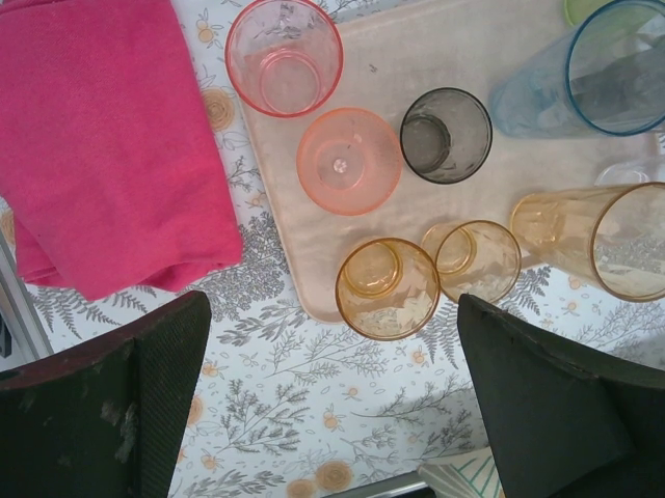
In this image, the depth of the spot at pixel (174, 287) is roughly 0.38 m.
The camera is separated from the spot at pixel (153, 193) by 0.35 m.
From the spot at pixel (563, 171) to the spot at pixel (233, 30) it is 0.33 m.
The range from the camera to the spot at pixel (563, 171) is 0.40 m.
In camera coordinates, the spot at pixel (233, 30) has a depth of 0.28 m.
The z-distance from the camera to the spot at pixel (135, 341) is 0.09 m.
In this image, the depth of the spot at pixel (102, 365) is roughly 0.08 m.
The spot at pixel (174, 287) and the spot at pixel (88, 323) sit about 0.11 m from each other.
